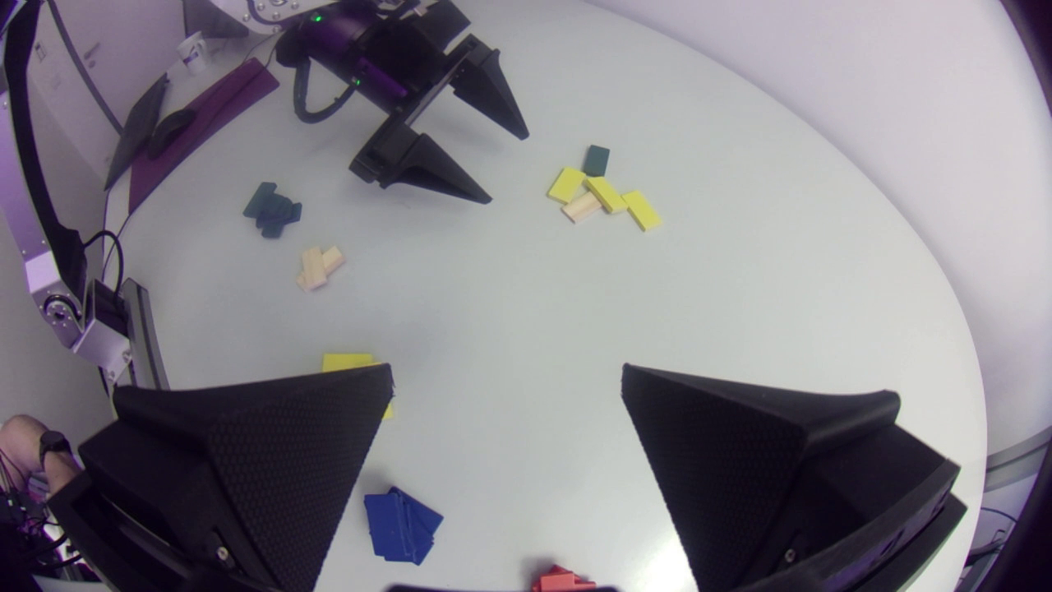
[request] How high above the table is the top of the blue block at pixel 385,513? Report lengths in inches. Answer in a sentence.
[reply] Its top is 1.4 inches up.
